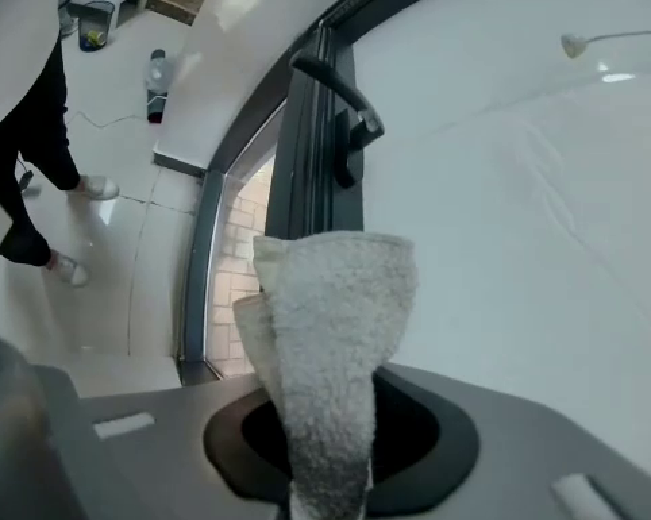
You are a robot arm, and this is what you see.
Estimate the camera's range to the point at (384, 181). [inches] 8.7 inches
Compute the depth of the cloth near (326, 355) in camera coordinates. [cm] 7.6 centimetres
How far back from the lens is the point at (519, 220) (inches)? 4.5 inches
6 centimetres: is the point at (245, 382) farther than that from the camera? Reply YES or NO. YES
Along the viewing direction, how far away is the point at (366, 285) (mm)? 84 millimetres
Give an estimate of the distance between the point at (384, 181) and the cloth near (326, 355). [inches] 8.1 inches
